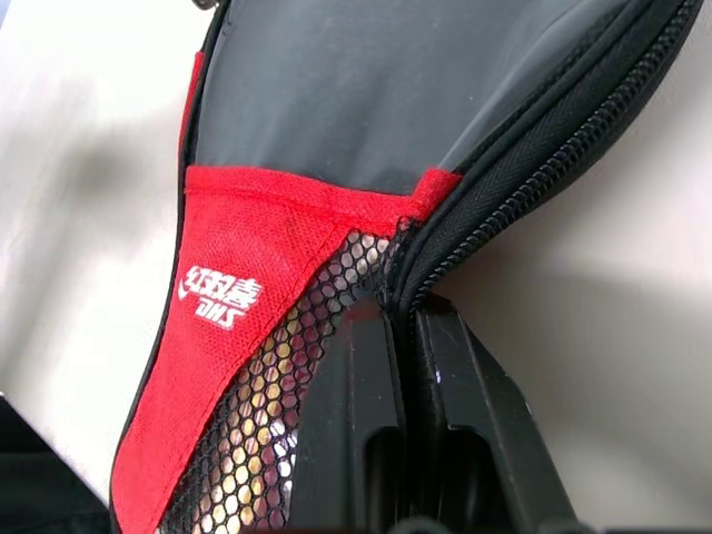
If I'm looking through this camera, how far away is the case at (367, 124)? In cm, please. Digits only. 12.0
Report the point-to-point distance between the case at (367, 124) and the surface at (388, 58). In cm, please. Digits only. 1.9
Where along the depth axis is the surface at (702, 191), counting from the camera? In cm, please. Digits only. 9.2
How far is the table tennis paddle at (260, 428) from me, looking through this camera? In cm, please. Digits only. 10.4
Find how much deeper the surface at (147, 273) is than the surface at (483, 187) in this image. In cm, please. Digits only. 15.3
